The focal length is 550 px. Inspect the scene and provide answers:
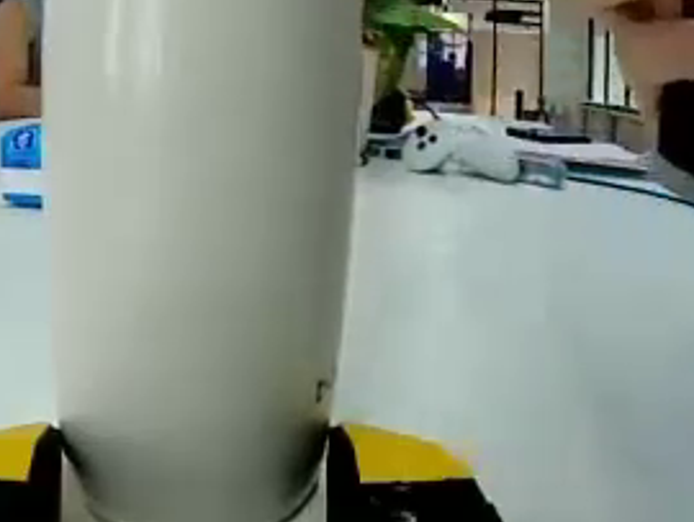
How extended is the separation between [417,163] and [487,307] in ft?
1.159

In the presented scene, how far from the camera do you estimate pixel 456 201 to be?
460 mm

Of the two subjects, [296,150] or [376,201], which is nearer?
[296,150]

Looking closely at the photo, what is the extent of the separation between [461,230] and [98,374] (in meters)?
0.318

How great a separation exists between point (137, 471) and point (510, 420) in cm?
11.9

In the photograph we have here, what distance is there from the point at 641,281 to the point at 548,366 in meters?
0.127

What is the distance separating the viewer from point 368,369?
201 millimetres

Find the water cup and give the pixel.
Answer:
(196, 52)

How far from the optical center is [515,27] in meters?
5.211

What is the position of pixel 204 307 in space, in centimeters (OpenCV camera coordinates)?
(-2.3, 0.8, 8.7)

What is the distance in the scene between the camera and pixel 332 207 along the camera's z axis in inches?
3.84

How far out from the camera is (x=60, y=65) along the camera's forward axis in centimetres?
7.9

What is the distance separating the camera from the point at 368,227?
381mm

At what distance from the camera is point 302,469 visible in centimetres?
10.8

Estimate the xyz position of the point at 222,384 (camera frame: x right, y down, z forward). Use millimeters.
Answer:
(-21, 22, 93)

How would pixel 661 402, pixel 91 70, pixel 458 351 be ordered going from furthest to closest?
1. pixel 458 351
2. pixel 661 402
3. pixel 91 70

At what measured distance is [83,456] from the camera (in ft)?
0.319

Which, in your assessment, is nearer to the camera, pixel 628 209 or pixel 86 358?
pixel 86 358
